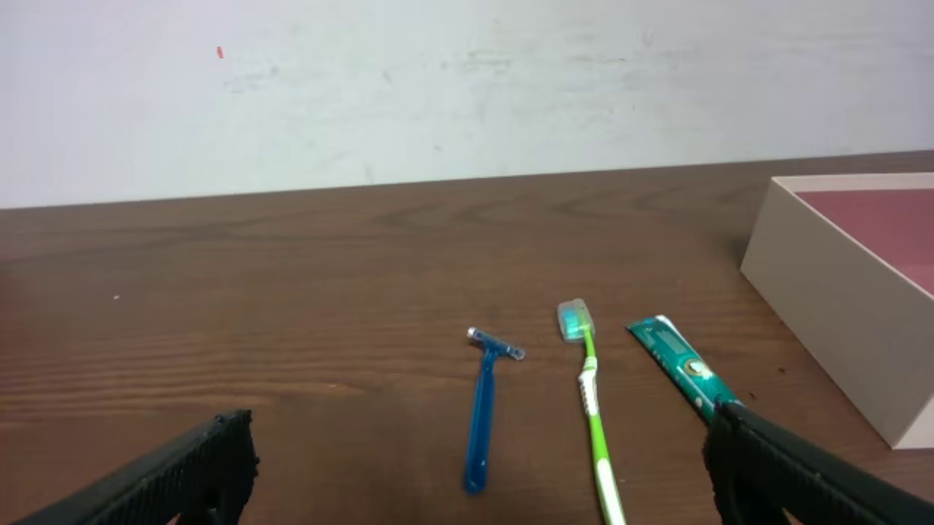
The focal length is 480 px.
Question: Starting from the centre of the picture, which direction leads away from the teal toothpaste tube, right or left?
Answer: left

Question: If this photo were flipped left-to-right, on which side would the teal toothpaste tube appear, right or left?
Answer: left

